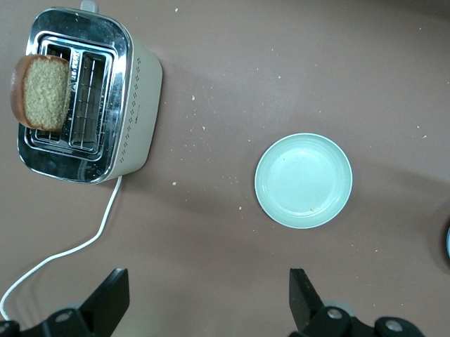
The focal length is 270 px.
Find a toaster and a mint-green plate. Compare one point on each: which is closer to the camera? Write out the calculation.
Toaster: at (140, 106), depth ≈ 46.0 cm
Mint-green plate: at (304, 181), depth ≈ 57.0 cm
Comparison: 46.0 < 57.0
Closer to the camera: toaster
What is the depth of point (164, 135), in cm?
57.6
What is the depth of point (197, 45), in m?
0.55
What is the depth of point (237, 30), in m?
0.55
